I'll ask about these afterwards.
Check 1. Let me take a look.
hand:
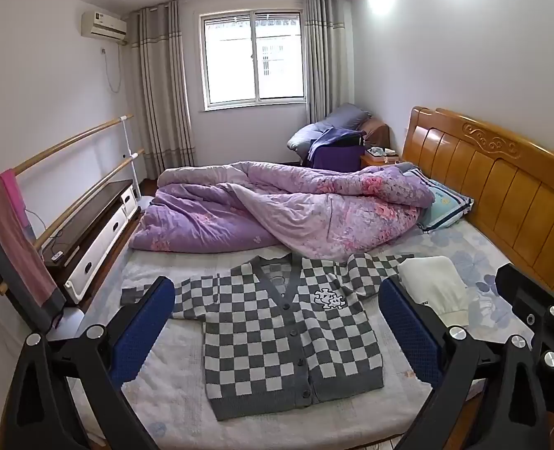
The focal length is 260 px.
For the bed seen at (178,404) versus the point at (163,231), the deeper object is the point at (163,231).
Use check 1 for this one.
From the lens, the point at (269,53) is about 274 centimeters away.
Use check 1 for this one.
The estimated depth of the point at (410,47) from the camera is 155 centimeters.
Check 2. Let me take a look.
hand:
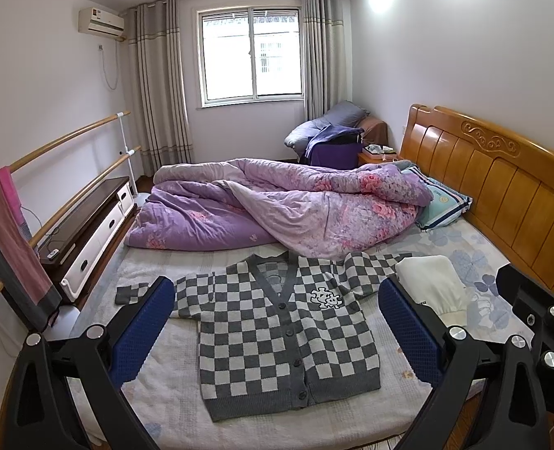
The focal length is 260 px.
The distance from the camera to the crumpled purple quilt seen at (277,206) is 120 centimeters.
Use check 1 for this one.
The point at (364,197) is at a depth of 122 centimeters.
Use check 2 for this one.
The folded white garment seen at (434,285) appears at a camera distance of 73 centimeters.
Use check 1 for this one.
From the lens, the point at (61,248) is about 127 centimeters away.
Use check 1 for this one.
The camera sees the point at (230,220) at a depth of 126 centimeters.
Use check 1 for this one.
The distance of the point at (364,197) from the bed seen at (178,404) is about 117 centimeters.
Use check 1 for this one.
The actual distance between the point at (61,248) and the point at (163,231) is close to 92 centimeters.
